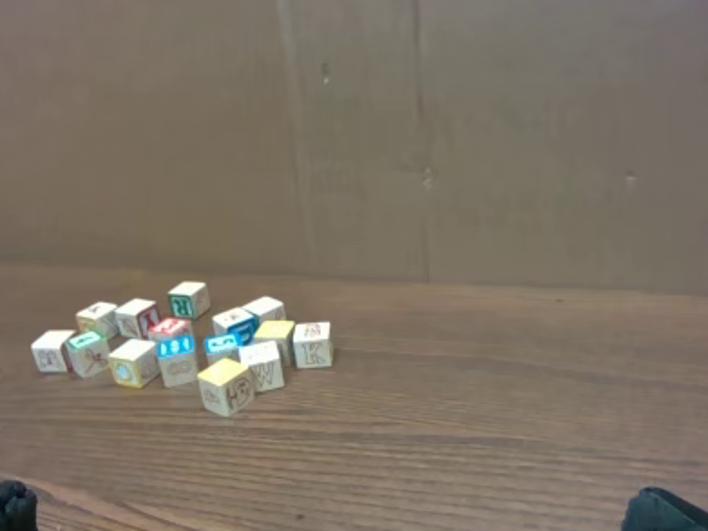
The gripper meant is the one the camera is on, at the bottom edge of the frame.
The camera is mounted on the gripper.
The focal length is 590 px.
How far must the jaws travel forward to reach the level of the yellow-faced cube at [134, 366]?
About 35.9 centimetres along the axis.
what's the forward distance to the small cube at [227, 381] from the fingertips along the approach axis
Approximately 30.9 centimetres.
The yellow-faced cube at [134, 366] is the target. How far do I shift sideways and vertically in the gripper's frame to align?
Move the gripper 18.1 centimetres left and 18.8 centimetres down.
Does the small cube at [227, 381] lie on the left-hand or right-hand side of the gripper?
That's left.
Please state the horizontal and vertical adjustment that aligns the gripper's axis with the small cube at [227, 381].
The in-plane displacement from the gripper axis to the small cube at [227, 381] amounts to 9.1 centimetres left and 17.1 centimetres down.
